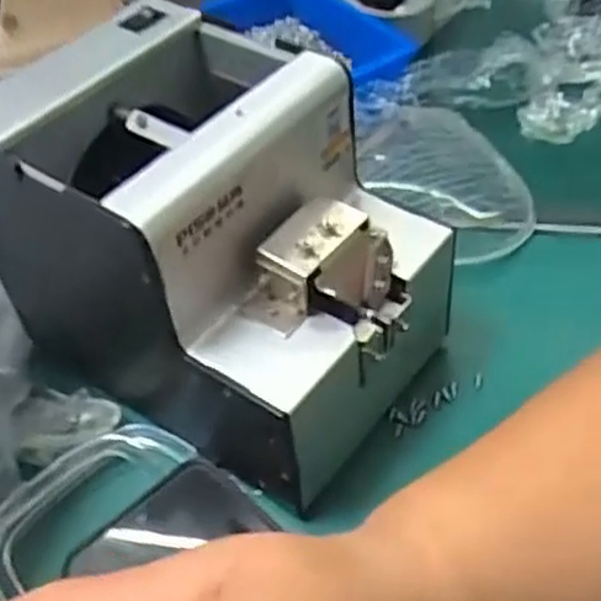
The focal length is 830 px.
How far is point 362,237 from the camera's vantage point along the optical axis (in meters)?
0.343

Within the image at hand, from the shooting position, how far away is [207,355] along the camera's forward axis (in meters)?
0.334

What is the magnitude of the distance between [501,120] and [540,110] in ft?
0.089

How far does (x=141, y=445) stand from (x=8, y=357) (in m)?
0.094

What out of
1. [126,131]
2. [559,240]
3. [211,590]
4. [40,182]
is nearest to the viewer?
[211,590]

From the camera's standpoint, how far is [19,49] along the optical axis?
60.0 cm

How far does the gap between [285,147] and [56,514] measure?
7.79 inches

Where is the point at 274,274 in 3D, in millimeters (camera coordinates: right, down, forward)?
(-11, -11, 336)

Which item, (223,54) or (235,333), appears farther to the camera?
(223,54)

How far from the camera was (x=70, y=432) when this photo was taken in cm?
39.5

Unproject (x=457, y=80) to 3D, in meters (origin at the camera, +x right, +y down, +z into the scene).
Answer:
(0.103, -0.145, 0.539)

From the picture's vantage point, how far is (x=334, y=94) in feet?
1.143

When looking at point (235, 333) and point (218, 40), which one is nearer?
point (235, 333)

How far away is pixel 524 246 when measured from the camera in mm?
469

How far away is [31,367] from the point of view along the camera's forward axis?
0.446 metres

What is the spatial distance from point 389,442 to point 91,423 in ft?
0.461

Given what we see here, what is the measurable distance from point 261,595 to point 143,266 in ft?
0.441

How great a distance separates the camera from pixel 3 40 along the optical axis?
0.593 metres

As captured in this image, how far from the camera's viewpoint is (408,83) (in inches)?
20.14

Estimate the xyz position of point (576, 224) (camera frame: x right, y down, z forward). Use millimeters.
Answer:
(164, -45, 483)

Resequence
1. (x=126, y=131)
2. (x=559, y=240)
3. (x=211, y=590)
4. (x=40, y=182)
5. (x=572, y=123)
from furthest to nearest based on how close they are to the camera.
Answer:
(x=572, y=123) → (x=559, y=240) → (x=126, y=131) → (x=40, y=182) → (x=211, y=590)

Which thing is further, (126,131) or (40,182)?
(126,131)

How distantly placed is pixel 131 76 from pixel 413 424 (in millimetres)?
206
